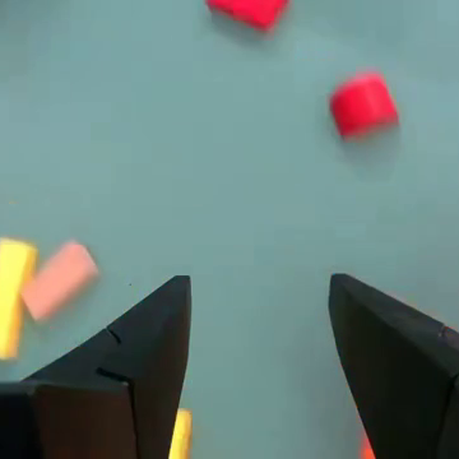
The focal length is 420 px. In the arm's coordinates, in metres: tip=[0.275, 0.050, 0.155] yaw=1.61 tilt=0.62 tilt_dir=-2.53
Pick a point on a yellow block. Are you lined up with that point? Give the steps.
Yellow block: at (10, 272)
Going straight down, the gripper lands at: (342, 293)
Offset right in the image: about -0.258 m
Offset up in the image: about 0.016 m
Image right, in the arm's axes = (cos(yaw), sin(yaw)) = (cos(1.61), sin(1.61)) = (-0.039, 0.999)
Image up, in the arm's axes = (-sin(yaw), cos(yaw)) = (-0.999, -0.039)
Move = offset right * image right + offset up * image up = -0.258 * (-0.039, 0.999) + 0.016 * (-0.999, -0.039) = (-0.006, -0.258) m
Target = tip + move = (0.275, 0.050) + (-0.006, -0.258) = (0.269, -0.208) m
Distance to move = sqrt((-0.006)^2 + (-0.258)^2) = 0.258 m
Lined up (within 0.02 m)? 0.258 >= 0.02, so no
